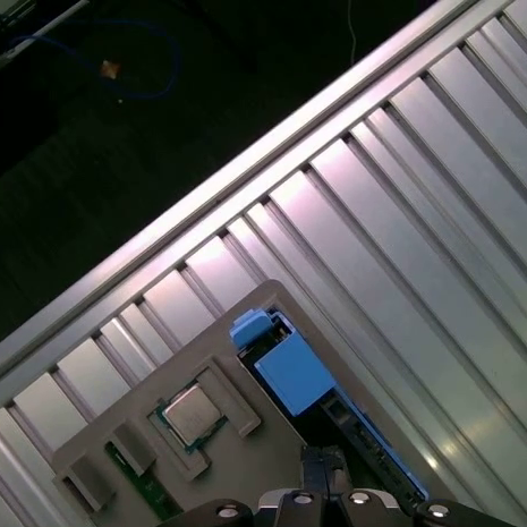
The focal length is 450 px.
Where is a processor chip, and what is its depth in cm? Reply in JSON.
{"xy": [192, 414], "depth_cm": 30.6}
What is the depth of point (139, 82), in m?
1.156
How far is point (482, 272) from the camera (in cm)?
33.5
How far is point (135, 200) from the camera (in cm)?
113.5
